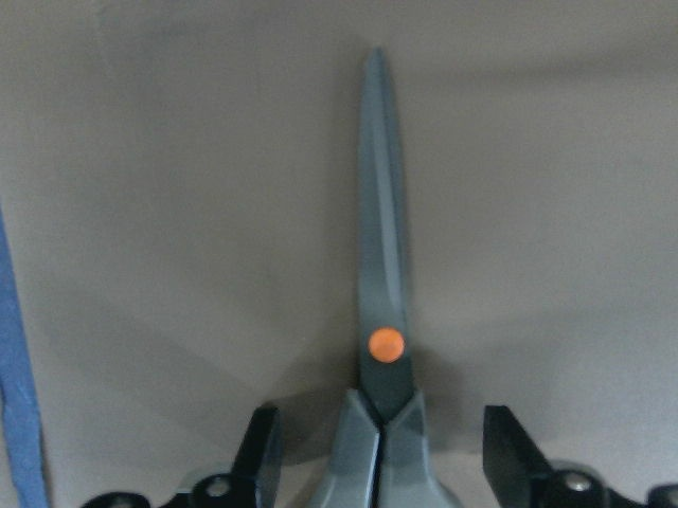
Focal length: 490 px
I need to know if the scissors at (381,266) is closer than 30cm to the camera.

yes

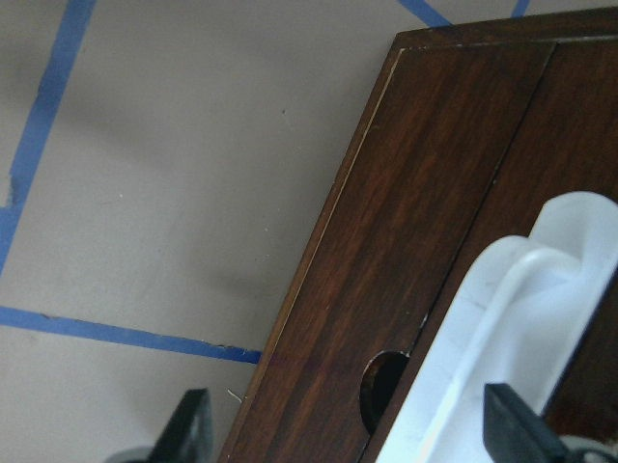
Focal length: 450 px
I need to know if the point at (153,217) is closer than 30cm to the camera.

yes

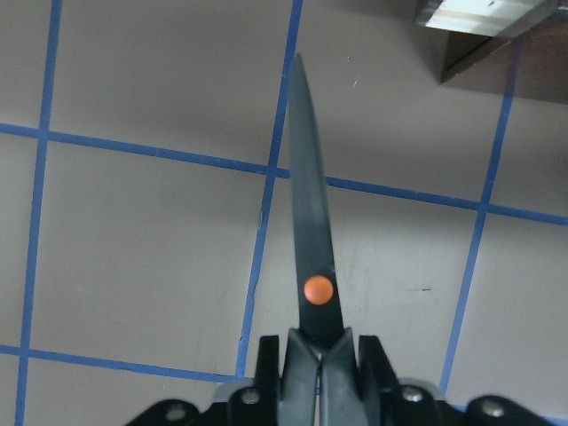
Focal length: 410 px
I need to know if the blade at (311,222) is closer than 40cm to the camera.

yes

